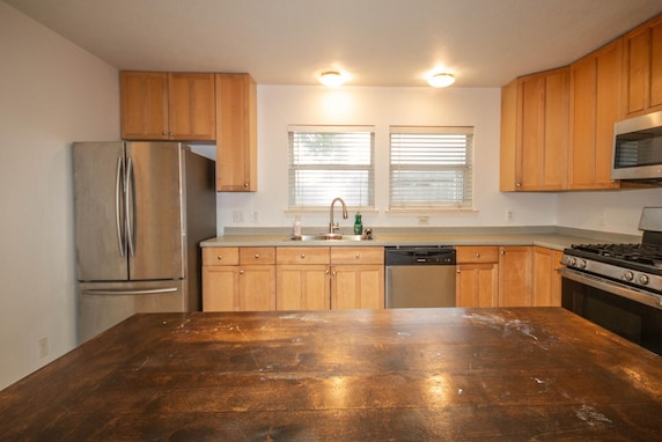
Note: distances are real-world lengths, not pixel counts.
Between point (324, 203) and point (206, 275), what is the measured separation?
1.33 meters

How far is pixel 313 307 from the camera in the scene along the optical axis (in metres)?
2.82

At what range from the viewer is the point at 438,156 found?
11.2ft

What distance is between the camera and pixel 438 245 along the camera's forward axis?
2814mm

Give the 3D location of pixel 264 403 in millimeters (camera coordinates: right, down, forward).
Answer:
(-129, 358, 651)

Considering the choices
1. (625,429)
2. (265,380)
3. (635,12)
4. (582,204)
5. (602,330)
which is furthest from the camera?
(582,204)

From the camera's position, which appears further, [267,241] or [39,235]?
[267,241]

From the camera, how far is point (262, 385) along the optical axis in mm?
713

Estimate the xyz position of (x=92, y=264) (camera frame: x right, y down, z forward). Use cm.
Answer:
(-178, 32, 249)

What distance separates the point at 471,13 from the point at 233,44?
170cm

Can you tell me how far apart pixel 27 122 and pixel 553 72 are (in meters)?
4.05

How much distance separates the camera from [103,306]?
251cm

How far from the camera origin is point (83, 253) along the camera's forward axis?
248cm

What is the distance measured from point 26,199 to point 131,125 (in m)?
1.15

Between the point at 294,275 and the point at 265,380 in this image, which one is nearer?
the point at 265,380

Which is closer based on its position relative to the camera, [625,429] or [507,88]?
[625,429]

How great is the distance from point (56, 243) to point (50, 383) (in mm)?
2097

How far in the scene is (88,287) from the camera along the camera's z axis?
8.22 feet

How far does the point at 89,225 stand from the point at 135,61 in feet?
4.69

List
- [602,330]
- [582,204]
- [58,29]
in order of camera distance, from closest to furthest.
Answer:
[602,330], [58,29], [582,204]

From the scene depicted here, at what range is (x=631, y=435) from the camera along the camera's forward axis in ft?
1.74

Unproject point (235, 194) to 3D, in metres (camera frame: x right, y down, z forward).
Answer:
(-0.98, -0.27, 3.38)

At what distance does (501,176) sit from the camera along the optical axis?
3320 mm
